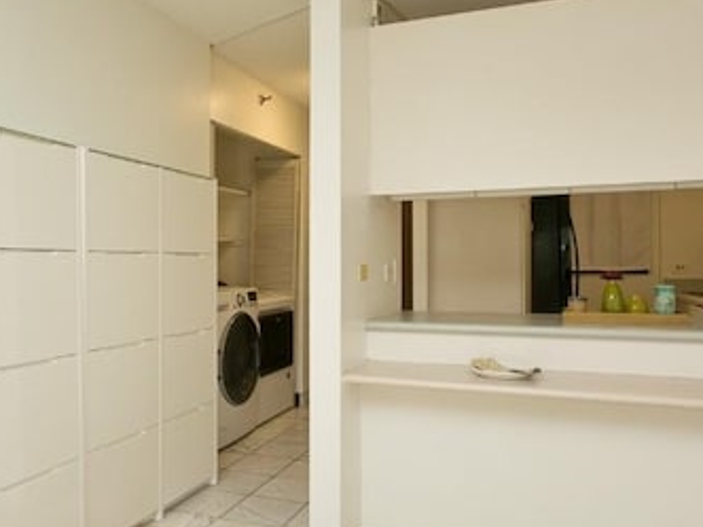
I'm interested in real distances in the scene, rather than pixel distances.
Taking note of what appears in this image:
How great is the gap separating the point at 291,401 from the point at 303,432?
0.73m

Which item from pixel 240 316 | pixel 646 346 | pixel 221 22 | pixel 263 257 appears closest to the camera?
pixel 646 346

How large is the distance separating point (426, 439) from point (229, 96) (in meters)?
2.52

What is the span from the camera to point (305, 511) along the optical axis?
10.1ft

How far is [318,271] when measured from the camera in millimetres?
2574

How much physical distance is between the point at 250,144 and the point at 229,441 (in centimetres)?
225

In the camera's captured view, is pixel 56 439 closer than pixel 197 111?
Yes

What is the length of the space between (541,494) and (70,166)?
2.31 meters

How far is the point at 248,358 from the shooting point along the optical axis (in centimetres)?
428

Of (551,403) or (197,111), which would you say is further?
(197,111)

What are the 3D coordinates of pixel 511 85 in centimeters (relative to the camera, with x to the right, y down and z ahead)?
(67, -76, 274)

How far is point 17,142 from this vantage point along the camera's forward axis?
2.09 m

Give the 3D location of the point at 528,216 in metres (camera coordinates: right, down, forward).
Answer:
(1.19, -0.32, 4.38)

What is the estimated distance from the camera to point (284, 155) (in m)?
5.18

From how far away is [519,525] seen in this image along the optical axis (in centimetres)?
266

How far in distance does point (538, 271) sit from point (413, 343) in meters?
1.54

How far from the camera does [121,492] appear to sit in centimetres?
263

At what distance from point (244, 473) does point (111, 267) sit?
5.47 ft

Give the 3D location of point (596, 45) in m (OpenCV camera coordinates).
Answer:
(0.98, -0.89, 2.64)

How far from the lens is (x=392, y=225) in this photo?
3.29 metres

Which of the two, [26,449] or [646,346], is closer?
[26,449]

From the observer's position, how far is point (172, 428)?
3.02 meters

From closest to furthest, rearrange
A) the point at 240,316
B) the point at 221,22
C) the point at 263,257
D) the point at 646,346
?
the point at 646,346 < the point at 221,22 < the point at 240,316 < the point at 263,257
